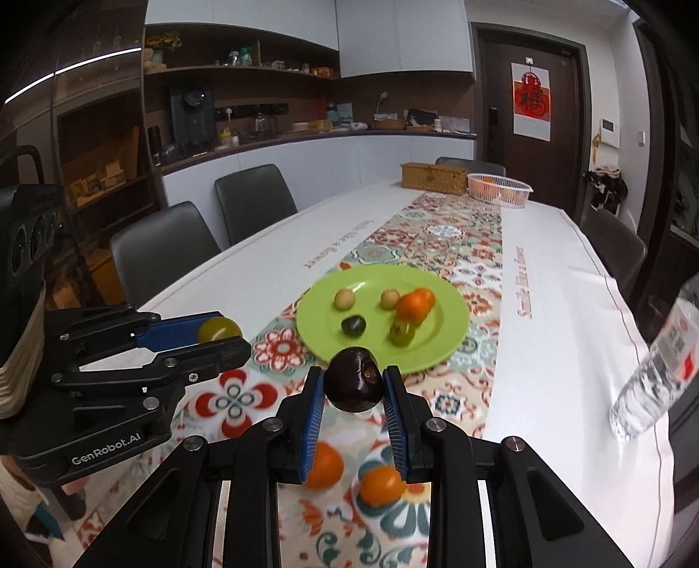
(1) Work out how far the surface at (229, 459) is from the camera's viewpoint.
(A) 61 millimetres
(B) 127 millimetres
Solution: (A) 61 millimetres
(2) Could you estimate how far the dark purple fruit seen at (355, 379) is from the camera?
(A) 225 millimetres
(B) 107 millimetres
Solution: (B) 107 millimetres
(3) Depth estimate for the surface at (361, 105), please.
(A) 558 millimetres
(B) 1861 millimetres
(C) 1019 millimetres
(D) 3398 millimetres
Solution: (B) 1861 millimetres
(4) what is distance of the surface at (272, 427) to the camera
(A) 134 millimetres
(B) 41 millimetres
(C) 74 millimetres
Solution: (C) 74 millimetres
(5) Along the viewing direction, how far away is the surface at (563, 371)?
(A) 241 millimetres
(B) 129 millimetres
Solution: (A) 241 millimetres
(6) What's the z-distance of the surface at (326, 526) from the camera?
(A) 149 millimetres
(B) 305 millimetres
Solution: (A) 149 millimetres
(7) Depth of the surface at (236, 254) from the viewer?
(A) 560 millimetres
(B) 383 millimetres
(C) 262 millimetres
(D) 179 millimetres
Solution: (A) 560 millimetres
